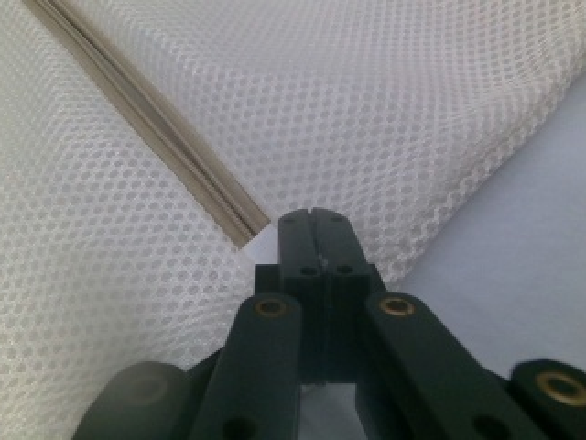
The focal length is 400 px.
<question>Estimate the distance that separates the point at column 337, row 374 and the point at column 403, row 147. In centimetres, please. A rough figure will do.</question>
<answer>It comes to 6 centimetres.</answer>
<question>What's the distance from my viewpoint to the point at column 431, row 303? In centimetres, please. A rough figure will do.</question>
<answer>10 centimetres from the camera.</answer>
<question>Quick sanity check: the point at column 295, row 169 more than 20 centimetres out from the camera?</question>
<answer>Nope.</answer>
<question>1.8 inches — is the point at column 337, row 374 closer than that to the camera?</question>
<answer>Nope.</answer>
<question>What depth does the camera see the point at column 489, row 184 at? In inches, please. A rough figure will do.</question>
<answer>Estimated at 5 inches.</answer>
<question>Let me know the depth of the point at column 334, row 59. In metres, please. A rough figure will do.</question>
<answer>Roughly 0.14 metres from the viewpoint.</answer>
